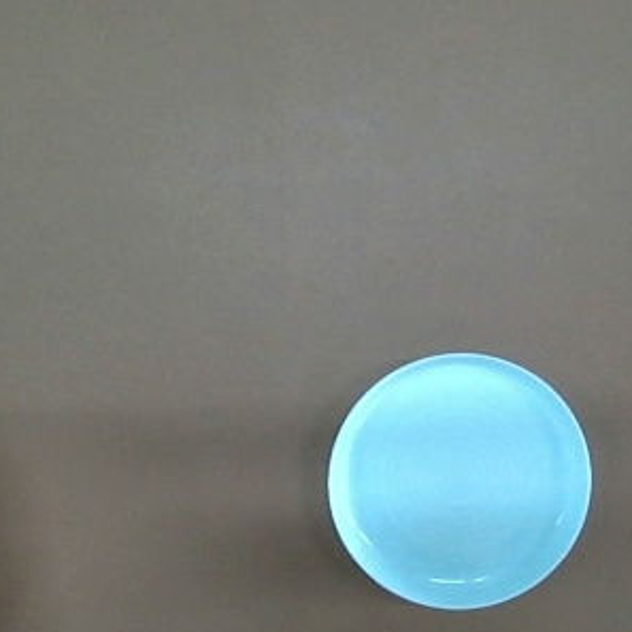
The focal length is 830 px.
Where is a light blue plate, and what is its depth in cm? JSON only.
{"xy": [458, 467], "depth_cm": 58.6}
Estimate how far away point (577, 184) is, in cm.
56.4
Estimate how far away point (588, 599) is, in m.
0.603
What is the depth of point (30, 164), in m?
0.562
